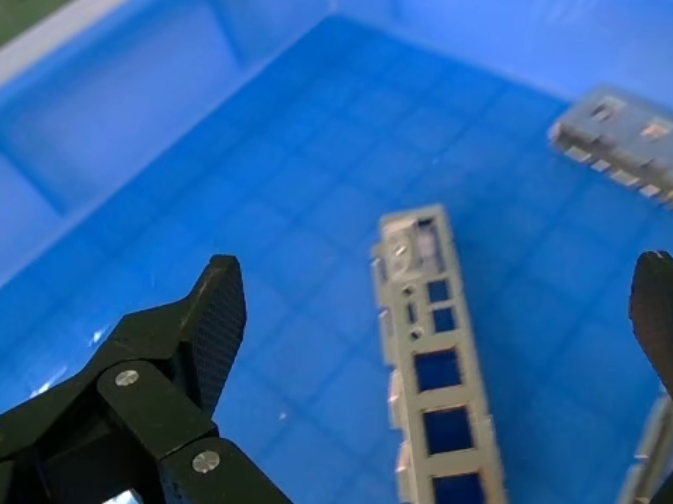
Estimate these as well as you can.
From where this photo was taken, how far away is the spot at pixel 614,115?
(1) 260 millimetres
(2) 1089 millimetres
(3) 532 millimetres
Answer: (1)
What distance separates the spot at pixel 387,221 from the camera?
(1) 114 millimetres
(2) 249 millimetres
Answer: (2)
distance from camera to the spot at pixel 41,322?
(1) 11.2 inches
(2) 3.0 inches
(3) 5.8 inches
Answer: (1)
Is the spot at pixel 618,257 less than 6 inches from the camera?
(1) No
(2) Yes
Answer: (1)
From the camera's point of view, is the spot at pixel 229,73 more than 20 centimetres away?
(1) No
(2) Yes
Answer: (2)
